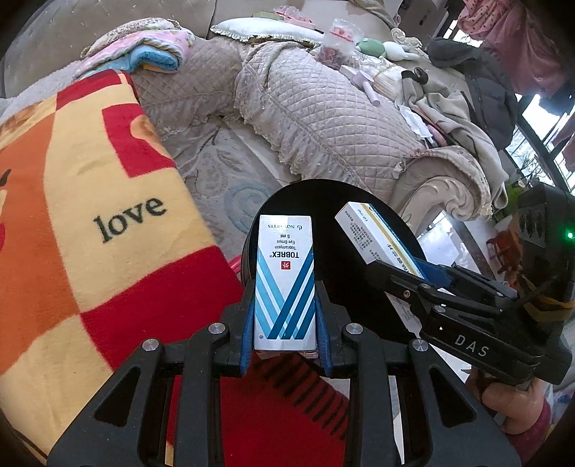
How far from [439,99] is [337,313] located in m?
1.061

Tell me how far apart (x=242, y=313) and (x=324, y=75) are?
0.865 meters

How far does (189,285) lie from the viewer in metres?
0.125

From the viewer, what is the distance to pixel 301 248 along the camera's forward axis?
11.1 centimetres

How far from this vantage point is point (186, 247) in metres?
0.137

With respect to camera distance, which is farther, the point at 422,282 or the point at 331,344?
the point at 422,282

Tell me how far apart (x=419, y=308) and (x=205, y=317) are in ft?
0.413

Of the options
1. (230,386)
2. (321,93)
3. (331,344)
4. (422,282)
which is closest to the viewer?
(331,344)

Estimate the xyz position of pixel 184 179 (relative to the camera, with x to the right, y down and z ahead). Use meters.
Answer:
(-0.383, -0.214, 0.768)

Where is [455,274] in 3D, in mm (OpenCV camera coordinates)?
(144, 34, 144)

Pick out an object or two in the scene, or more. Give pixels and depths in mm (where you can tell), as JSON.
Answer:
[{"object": "patterned rug", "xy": [219, 172], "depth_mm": 829}, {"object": "bin", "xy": [337, 230]}, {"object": "quilted beige sofa", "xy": [323, 119], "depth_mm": 638}]

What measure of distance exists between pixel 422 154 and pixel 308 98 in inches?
16.91

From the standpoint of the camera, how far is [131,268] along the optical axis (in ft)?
0.375

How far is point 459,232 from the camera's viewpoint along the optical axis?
3.969 feet

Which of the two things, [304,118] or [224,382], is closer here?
[224,382]

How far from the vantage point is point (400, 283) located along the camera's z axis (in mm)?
127

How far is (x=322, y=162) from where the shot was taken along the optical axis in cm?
70.1

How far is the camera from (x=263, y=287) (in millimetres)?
101
